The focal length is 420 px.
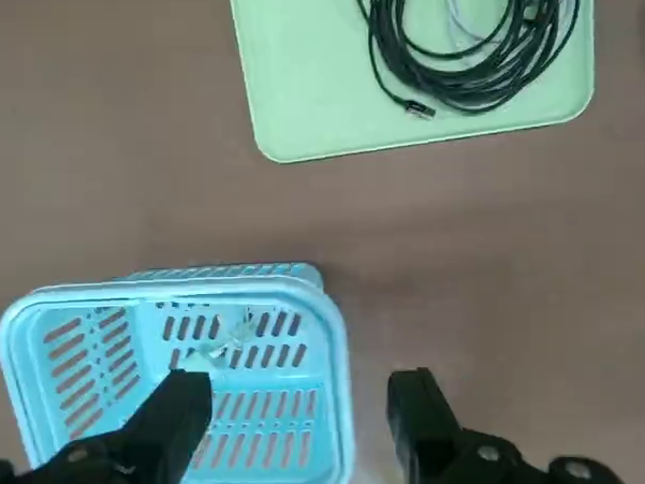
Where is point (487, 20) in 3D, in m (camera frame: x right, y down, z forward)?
(0.179, -0.240, 0.446)

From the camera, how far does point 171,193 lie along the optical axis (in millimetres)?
520

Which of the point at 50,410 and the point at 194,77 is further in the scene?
the point at 194,77

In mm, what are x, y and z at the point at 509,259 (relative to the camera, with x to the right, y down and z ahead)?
(229, 21, 503)

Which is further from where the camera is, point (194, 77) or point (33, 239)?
point (33, 239)

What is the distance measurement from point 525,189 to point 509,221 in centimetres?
4.1

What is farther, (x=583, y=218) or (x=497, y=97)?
(x=583, y=218)

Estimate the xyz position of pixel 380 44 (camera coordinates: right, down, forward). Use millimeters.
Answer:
(63, -216, 453)

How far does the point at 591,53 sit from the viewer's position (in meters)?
0.44

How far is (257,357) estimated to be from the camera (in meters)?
0.56

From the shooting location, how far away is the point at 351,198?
0.50 meters

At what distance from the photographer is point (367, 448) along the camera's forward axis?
0.58 m

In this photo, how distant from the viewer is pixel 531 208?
0.49 m

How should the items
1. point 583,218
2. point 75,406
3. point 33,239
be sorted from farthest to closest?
point 33,239
point 583,218
point 75,406

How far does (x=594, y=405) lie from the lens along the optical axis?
0.54 m

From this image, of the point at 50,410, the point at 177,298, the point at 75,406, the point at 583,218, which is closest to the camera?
the point at 177,298

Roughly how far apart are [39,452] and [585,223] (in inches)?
25.35

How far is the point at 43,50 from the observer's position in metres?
0.49

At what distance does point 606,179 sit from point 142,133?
552mm

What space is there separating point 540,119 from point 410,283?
241mm

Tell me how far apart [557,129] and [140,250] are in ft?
1.73

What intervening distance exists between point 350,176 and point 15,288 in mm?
480

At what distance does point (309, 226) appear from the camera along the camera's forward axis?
515 millimetres
